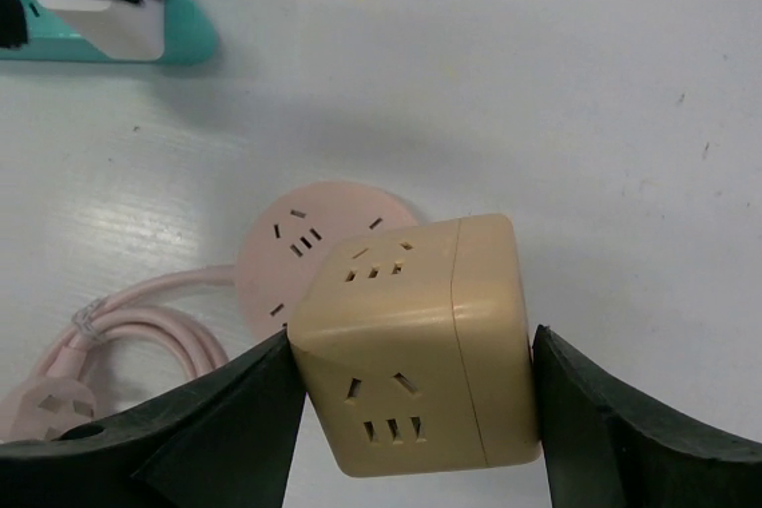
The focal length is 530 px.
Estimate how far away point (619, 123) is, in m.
0.329
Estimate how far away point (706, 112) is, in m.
0.337
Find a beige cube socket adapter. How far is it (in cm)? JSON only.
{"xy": [408, 329], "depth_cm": 12.1}
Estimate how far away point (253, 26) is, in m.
0.315
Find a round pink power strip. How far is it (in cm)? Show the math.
Pixel: (286, 246)
Edge pixels: (238, 296), (376, 189)
Span in pixels = sqrt((376 - 238)^2 + (296 - 189)^2) = 175 px
Actual span: about 8.9 cm
Distance from the camera = focal length * actual span / span in pixels = 530 * 8.9 / 175 = 27.0 cm
